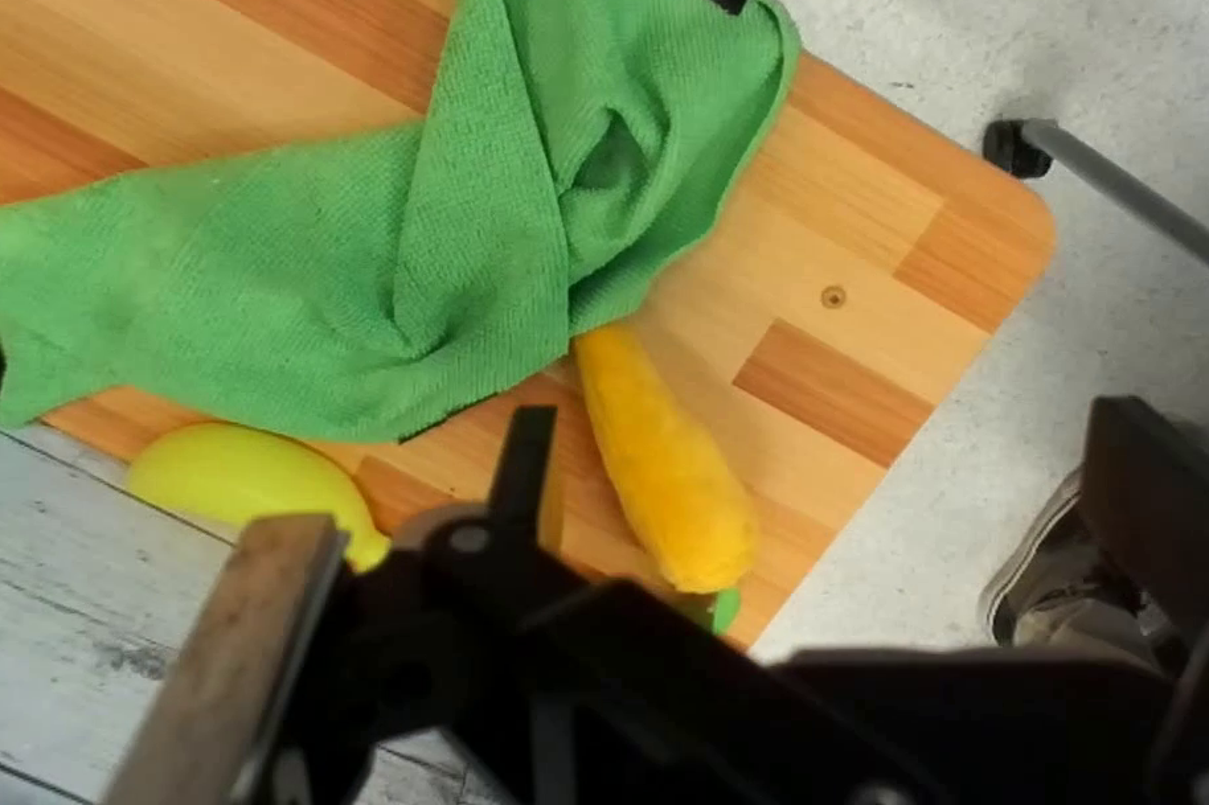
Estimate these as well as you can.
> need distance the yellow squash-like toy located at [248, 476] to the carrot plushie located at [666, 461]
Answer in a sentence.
The yellow squash-like toy and the carrot plushie sit about 0.145 metres from each other.
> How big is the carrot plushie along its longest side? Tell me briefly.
Along its longest axis, the carrot plushie measures 0.095 metres.
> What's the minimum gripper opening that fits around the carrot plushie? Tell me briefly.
The carrot plushie is approximately 0.038 metres in width.
